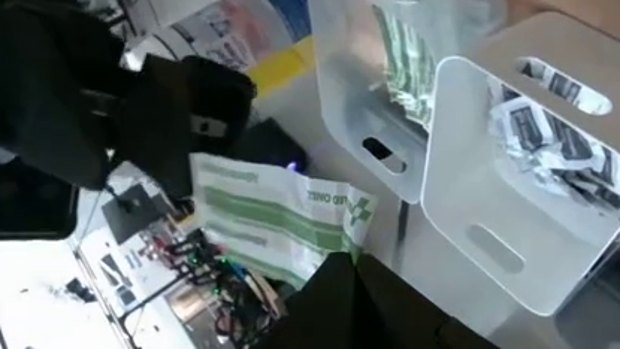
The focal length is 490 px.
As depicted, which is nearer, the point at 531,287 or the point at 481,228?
the point at 531,287

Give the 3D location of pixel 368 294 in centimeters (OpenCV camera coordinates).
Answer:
(1.0, 2.1, 8.4)

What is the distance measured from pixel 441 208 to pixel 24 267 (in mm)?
4253

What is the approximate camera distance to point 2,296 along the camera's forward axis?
3.774 meters

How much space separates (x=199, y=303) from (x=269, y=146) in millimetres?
1405

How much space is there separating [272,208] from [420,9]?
0.775 feet

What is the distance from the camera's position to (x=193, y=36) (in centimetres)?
46.8

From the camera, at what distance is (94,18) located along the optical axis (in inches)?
8.80

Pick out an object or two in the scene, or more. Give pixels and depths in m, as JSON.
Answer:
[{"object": "narrow packet", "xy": [274, 214], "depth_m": 0.142}]

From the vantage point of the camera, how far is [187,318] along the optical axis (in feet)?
12.669

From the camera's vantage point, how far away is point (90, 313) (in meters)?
3.904

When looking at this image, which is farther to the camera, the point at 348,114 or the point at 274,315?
the point at 274,315

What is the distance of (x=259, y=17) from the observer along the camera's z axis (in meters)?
0.484

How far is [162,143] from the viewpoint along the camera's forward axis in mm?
197

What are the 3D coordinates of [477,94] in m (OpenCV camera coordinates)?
(0.121, -0.058, 0.351)

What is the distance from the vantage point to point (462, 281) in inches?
105.08

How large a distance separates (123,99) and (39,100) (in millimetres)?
62

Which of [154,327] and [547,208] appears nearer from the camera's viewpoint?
[547,208]
